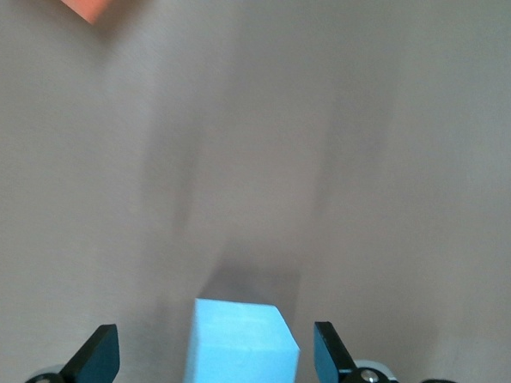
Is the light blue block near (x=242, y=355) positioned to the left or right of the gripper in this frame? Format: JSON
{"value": "right"}
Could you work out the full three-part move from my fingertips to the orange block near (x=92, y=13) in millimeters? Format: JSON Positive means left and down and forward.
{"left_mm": 78, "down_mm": -173, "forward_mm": 59}
